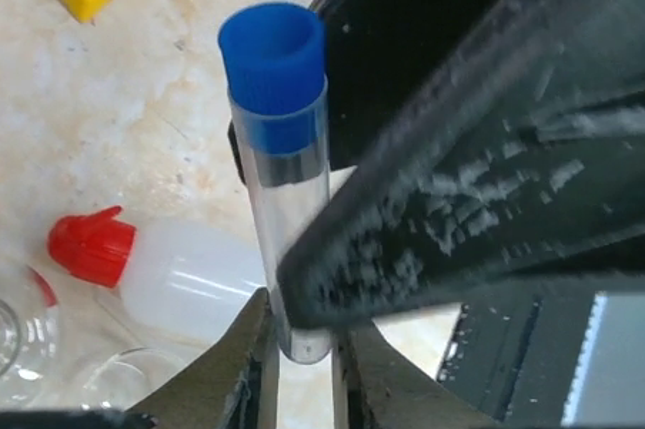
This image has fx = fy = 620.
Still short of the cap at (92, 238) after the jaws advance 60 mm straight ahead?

yes

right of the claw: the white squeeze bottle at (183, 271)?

no

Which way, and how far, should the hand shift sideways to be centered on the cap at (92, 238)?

10.3 cm to the left

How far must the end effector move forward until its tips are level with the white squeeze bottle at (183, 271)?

about 10.2 cm

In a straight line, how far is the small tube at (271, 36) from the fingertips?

about 8.7 cm

